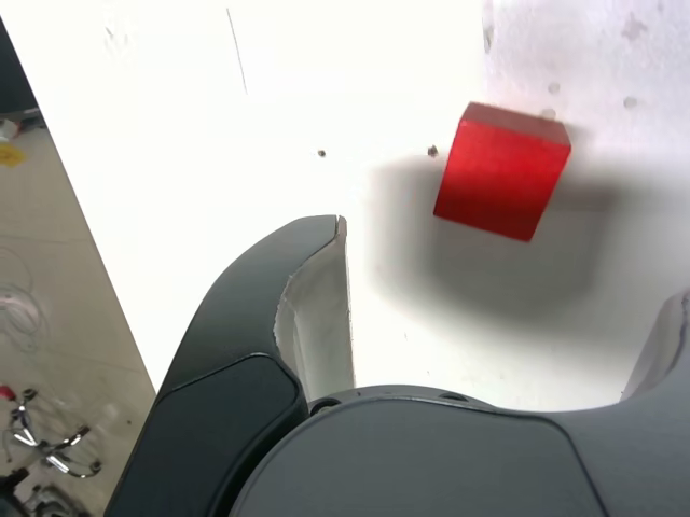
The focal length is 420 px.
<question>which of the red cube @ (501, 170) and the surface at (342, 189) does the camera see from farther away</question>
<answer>surface at (342, 189)</answer>
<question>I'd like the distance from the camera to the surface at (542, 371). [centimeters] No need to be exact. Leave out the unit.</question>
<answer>24</answer>
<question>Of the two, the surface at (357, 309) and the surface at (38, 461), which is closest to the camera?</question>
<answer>surface at (357, 309)</answer>
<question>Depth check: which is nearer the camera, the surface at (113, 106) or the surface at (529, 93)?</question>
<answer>surface at (529, 93)</answer>
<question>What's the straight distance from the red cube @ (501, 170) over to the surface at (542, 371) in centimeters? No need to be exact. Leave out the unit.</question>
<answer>14</answer>
